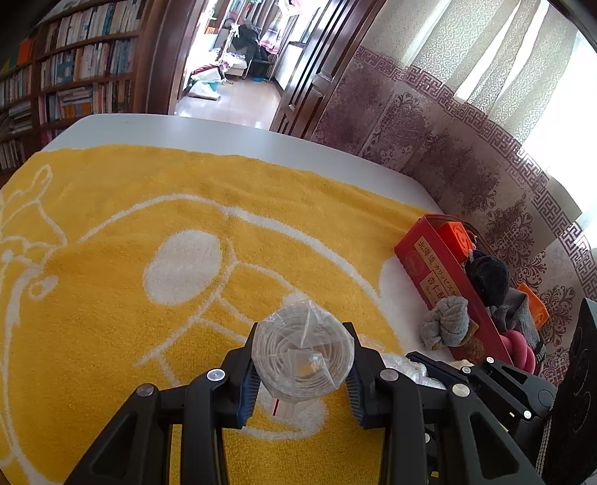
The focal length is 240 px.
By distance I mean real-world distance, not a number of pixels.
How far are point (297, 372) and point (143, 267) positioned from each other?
140 mm

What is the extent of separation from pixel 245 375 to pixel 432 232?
23.7 cm

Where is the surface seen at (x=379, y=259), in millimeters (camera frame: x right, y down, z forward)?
(90, 18, 259)

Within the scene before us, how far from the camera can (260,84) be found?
3556 millimetres

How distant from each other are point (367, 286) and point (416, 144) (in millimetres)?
434

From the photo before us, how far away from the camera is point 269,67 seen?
3.481 m

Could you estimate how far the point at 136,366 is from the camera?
4.15 inches

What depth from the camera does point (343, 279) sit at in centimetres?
21.7

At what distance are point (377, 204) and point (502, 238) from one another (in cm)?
32.6

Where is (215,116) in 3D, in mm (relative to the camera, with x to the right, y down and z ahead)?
(-805, -1252, 2056)

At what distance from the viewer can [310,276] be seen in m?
0.204

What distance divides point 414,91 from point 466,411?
0.541m

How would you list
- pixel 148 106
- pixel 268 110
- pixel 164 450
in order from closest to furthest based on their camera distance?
pixel 164 450
pixel 148 106
pixel 268 110

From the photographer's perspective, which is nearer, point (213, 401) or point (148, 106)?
point (213, 401)

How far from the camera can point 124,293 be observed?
5.20 inches

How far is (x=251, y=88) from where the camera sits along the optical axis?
323.4 cm

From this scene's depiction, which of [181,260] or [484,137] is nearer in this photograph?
[181,260]

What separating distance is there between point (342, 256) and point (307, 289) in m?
0.062

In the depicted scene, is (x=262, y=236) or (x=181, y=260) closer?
(x=181, y=260)

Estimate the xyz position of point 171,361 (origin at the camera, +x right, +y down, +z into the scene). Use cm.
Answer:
(-7.7, 6.9, 11.8)

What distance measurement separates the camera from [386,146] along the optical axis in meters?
0.494

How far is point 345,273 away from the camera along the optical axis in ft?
0.733

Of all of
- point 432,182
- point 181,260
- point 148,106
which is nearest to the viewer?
point 181,260
